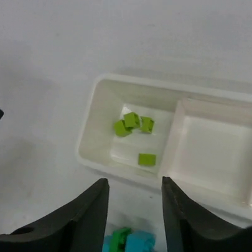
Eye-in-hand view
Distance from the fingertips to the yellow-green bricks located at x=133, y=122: 6 inches.
